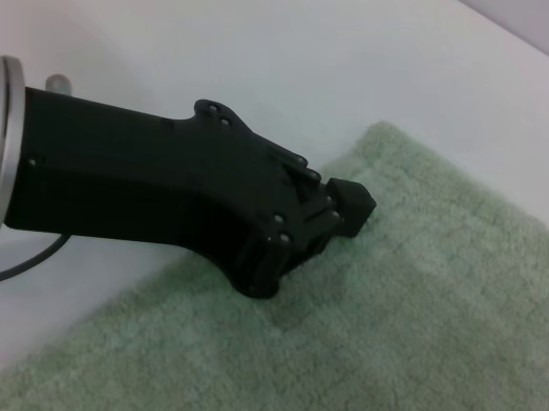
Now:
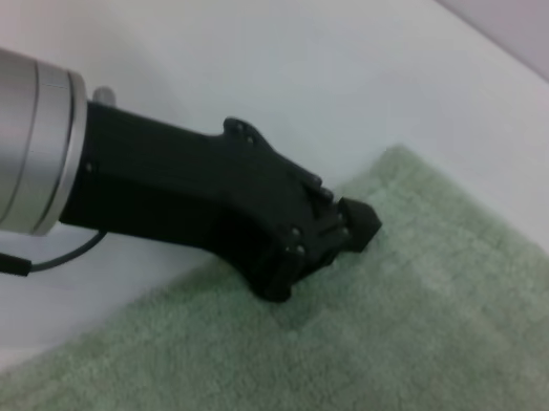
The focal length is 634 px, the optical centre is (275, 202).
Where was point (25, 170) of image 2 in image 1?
out of view
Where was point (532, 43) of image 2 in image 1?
[520, 6]
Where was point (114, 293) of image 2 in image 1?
[82, 298]
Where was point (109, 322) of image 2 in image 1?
[76, 330]
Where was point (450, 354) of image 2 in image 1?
[449, 343]
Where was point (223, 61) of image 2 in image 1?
[193, 45]
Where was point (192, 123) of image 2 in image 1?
[162, 112]
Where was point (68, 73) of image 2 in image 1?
[4, 59]
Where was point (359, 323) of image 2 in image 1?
[348, 315]
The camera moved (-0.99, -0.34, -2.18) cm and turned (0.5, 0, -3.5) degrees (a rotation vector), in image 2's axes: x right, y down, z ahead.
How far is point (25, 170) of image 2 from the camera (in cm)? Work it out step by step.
Match in image 1: out of view, so can't triangulate
Depth by eye: about 19.4 cm
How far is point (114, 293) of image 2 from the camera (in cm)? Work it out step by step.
Match in image 1: (82, 298)
Lens distortion: small
Corrected for the turn = (82, 298) rotated by (-0.5, 0, 3.5) degrees = (76, 292)
Parallax in x = 76 - 114 = -38 px
Pixels from centre = 76 - 275 = -199 px
Depth = (focal length * move right - pixels from centre * move ahead) / parallax = (634 * (-0.99) - (-199) * (-2.18)) / (-38) = (-627.66 - 433.82) / (-38) = -1061.48 / (-38) = 27.9 cm
